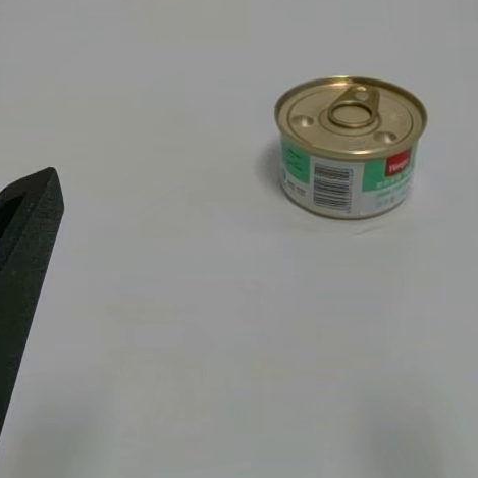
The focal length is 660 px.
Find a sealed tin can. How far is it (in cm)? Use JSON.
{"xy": [351, 145], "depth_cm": 29.6}
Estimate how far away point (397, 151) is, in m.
0.294
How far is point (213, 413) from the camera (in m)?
0.245
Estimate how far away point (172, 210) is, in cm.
32.9
